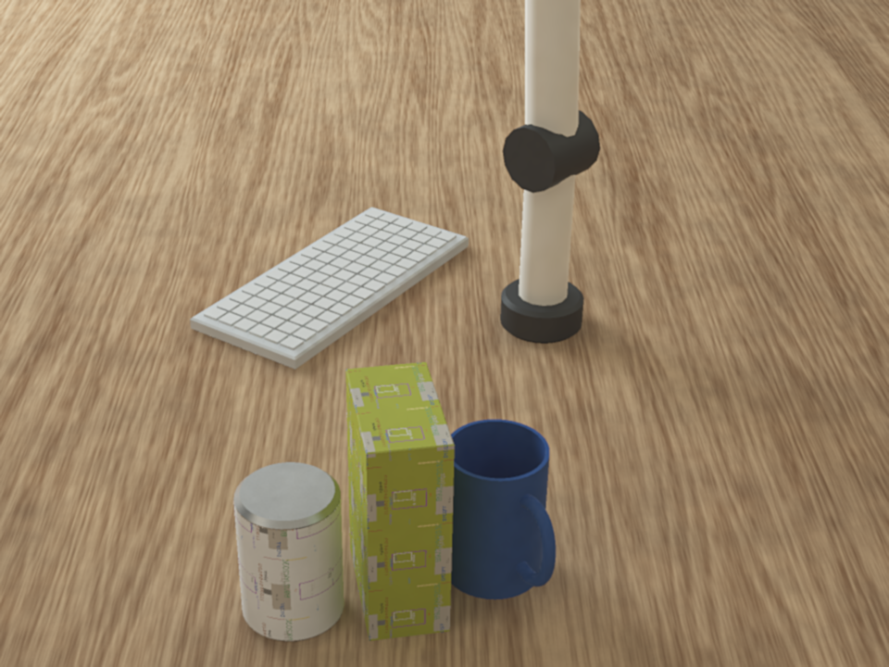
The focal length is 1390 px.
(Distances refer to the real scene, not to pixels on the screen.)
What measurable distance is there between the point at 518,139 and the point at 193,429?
0.389 meters

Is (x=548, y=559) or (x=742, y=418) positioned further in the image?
(x=742, y=418)

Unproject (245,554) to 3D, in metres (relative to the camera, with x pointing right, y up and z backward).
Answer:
(-0.138, -0.153, -0.963)

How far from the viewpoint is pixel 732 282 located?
1459 mm

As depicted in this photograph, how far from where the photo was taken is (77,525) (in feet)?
3.611

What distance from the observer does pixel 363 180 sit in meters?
1.660

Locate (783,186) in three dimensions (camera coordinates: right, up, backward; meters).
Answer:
(0.406, 0.176, -1.663)

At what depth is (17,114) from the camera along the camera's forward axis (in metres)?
1.815

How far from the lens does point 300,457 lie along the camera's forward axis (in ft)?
3.882

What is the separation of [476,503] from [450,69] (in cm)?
110.9

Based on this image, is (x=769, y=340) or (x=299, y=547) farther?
(x=769, y=340)

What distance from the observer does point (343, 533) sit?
3.603 feet

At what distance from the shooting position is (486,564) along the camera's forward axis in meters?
1.018

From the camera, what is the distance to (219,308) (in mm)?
1365

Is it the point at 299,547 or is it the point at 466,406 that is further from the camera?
the point at 466,406

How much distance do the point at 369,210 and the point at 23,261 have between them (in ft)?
1.238

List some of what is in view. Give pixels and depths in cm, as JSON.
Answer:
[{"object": "can", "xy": [290, 550], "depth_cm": 94.5}, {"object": "mug", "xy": [500, 509], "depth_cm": 99.1}]

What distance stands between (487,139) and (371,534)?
3.005 feet
